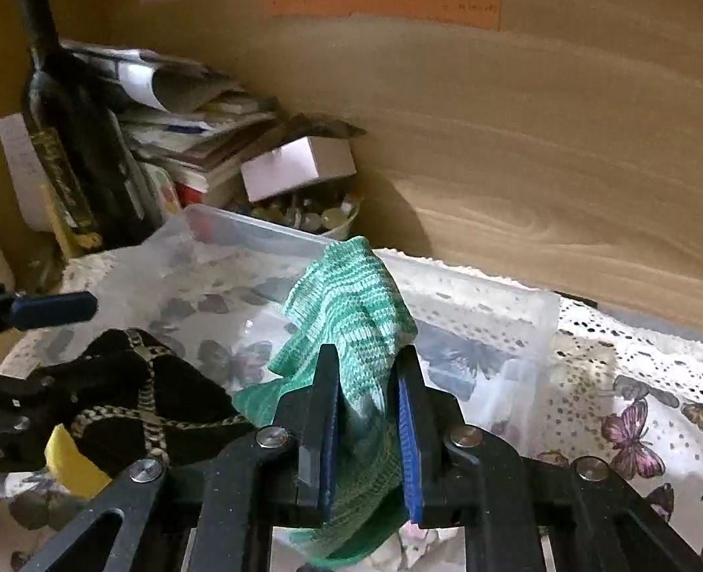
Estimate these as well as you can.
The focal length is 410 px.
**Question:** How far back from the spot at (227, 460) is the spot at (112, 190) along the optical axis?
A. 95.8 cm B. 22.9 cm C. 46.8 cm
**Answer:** B.

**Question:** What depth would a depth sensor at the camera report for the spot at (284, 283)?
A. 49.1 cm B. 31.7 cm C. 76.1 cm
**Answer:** B.

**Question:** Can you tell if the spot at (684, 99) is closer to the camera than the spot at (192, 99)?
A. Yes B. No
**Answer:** A.

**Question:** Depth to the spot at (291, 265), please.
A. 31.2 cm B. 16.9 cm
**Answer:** A.

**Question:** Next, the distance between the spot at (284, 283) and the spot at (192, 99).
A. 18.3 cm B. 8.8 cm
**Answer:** A.

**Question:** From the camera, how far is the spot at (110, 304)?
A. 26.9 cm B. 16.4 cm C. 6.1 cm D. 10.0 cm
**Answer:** A.

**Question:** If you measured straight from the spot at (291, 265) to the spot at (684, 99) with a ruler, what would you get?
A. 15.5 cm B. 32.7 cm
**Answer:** B.

